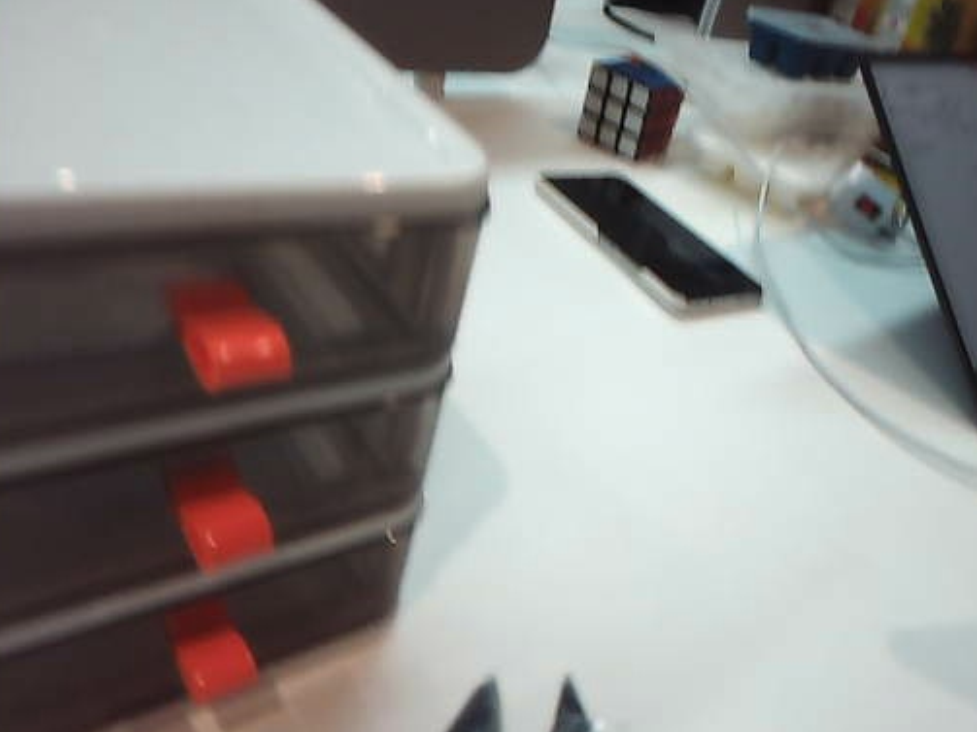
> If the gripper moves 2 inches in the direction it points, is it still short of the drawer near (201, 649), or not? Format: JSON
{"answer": true}
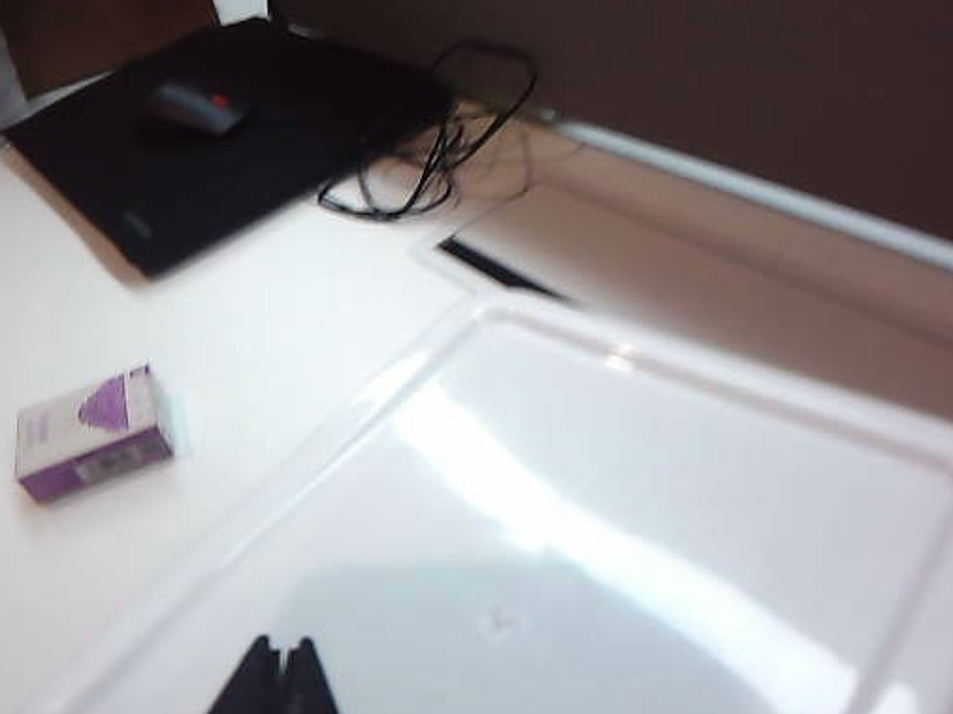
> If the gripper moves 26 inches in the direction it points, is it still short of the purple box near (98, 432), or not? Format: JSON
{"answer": false}
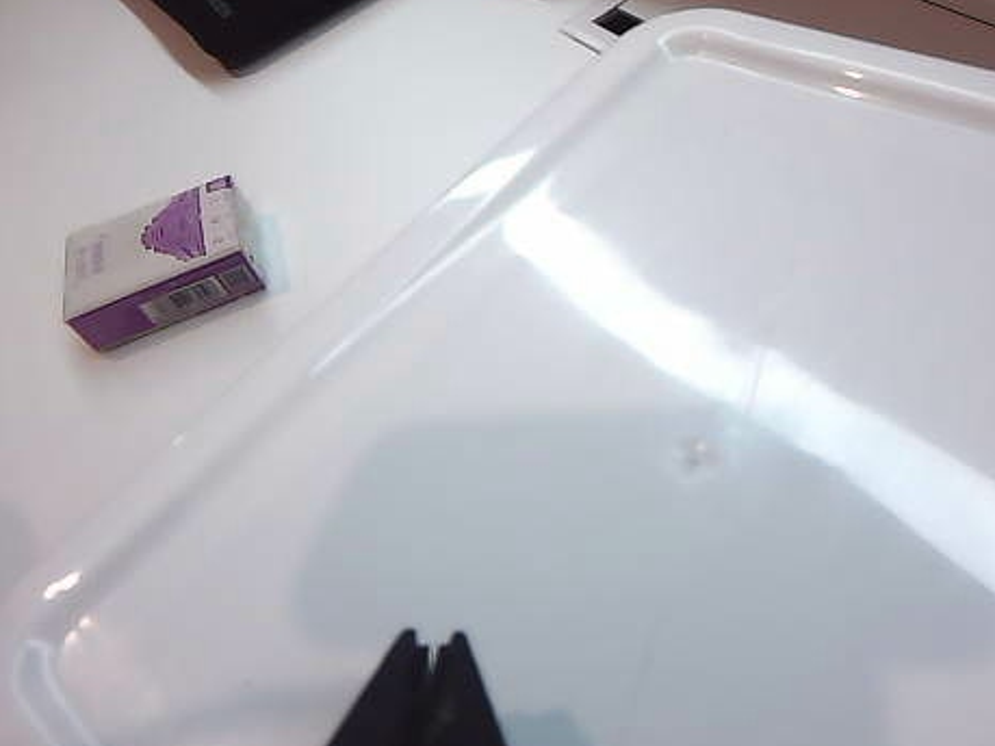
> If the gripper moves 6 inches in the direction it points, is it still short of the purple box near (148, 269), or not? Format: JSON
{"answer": true}
